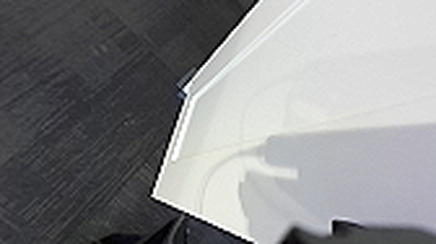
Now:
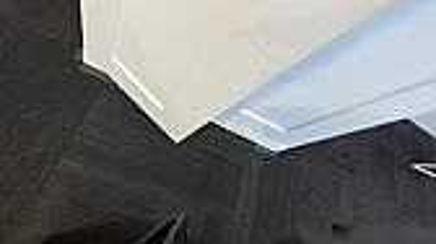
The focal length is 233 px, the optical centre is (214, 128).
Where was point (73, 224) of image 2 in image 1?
[133, 229]
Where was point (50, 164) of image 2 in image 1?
[132, 171]
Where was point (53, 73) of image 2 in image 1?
[157, 93]
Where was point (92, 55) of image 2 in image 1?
[193, 88]
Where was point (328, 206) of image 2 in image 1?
out of view
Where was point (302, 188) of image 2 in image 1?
out of view
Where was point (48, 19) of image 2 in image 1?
[168, 47]
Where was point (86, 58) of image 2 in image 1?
[187, 88]
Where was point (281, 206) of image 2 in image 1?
out of view
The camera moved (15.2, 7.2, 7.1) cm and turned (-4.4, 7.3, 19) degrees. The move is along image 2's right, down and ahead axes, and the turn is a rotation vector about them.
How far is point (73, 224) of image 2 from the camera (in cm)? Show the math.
Same point in image 1: (133, 229)
Lens distortion: small
Without the rotation = (133, 229) rotated by (4.4, -7.3, -19) degrees = (138, 238)
Shift in x = 138 - 73 = 65 px
Pixels from centre = 138 - 214 = -76 px
Depth = (focal length * move right - pixels from centre * move ahead) / shift = (233 * 15.2 - (-76) * 7.1) / 65 = (3541.6 - (-539.6)) / 65 = 4081.2 / 65 = 62.8 cm
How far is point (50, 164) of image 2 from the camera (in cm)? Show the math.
Same point in image 1: (132, 171)
Lens distortion: small
Without the rotation = (132, 171) rotated by (4.4, -7.3, -19) degrees = (116, 185)
Shift in x = 116 - 50 = 66 px
Pixels from centre = 116 - 214 = -98 px
Depth = (focal length * move right - pixels from centre * move ahead) / shift = (233 * 15.2 - (-98) * 7.1) / 66 = (3541.6 - (-695.8)) / 66 = 4237.4 / 66 = 64.2 cm
